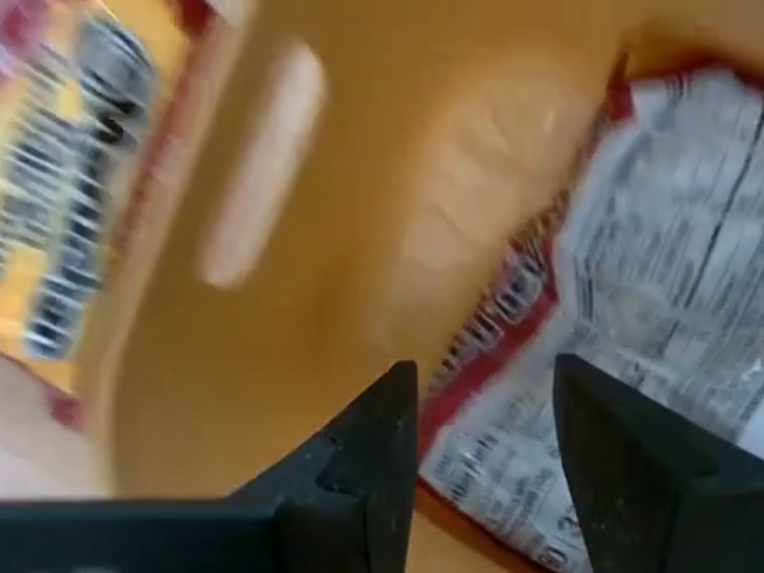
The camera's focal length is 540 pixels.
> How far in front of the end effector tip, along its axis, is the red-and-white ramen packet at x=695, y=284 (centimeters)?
~3.3 cm.
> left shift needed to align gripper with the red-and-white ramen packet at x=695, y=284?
No.
